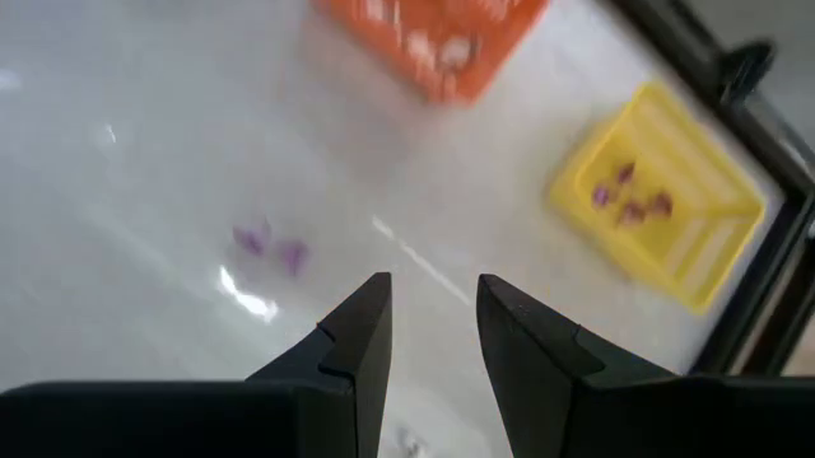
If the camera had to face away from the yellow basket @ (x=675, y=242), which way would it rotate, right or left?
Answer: left
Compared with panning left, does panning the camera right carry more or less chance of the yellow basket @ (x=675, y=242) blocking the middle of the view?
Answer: more
